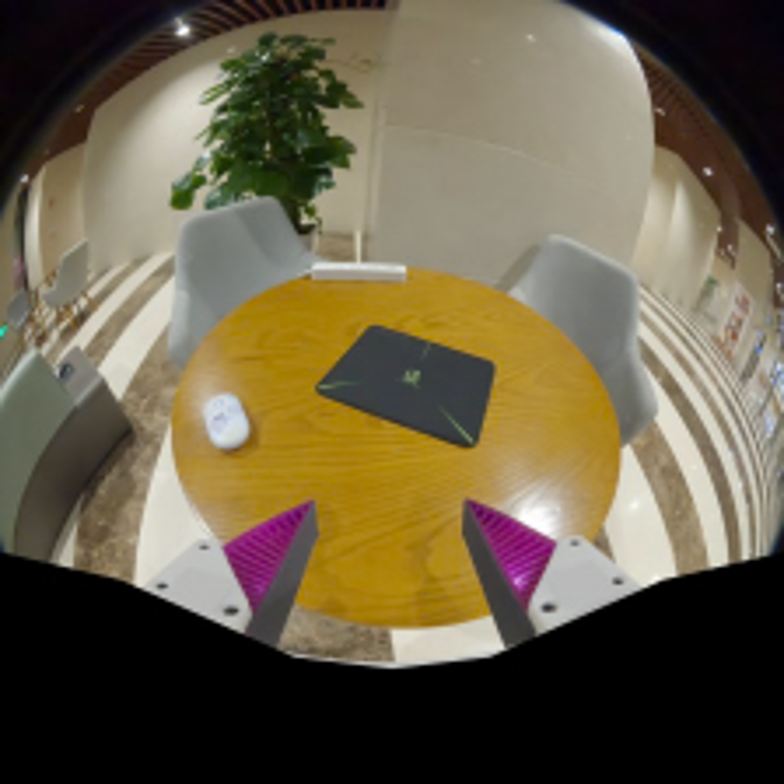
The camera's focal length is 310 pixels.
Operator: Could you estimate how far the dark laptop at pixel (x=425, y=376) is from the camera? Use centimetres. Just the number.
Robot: 48.7
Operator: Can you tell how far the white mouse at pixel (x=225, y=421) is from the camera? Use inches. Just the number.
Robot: 14.1
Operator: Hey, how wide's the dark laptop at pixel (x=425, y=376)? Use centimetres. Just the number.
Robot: 23.9
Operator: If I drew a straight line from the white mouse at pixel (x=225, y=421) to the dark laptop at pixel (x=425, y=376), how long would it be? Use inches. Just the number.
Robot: 12.1
